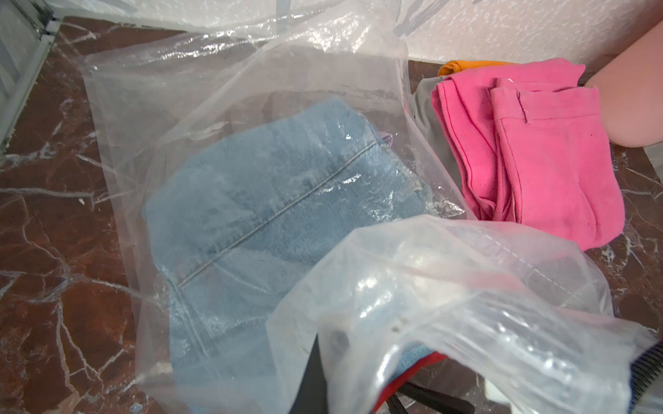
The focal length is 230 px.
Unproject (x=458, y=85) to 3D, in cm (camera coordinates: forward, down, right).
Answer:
(32.6, -15.8, 18.0)

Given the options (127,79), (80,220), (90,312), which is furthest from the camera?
(127,79)

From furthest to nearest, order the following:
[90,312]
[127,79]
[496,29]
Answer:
[496,29]
[127,79]
[90,312]

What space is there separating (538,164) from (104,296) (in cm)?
54.6

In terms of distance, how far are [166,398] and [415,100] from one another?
51.0 cm

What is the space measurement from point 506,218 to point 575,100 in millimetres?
209

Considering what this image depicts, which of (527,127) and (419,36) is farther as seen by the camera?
(419,36)

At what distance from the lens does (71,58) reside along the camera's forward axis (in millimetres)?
340

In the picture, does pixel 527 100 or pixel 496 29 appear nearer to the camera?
pixel 527 100

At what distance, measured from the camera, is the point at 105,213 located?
0.927ft

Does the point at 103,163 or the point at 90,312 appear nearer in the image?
the point at 90,312

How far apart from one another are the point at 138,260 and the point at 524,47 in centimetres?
76.6

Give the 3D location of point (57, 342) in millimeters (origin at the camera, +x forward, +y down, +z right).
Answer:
(238, 132, -280)

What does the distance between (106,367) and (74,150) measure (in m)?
0.252

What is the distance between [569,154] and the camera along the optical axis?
12.87 inches

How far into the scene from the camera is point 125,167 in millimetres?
303

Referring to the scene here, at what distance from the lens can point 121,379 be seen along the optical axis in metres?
0.237

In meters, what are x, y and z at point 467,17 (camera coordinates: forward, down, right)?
(0.428, -0.326, 0.253)

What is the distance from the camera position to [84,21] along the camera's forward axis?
36.3cm

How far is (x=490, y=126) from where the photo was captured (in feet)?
1.047

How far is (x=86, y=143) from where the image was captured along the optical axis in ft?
1.001

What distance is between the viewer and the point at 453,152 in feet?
1.066

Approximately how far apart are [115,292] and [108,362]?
65 millimetres
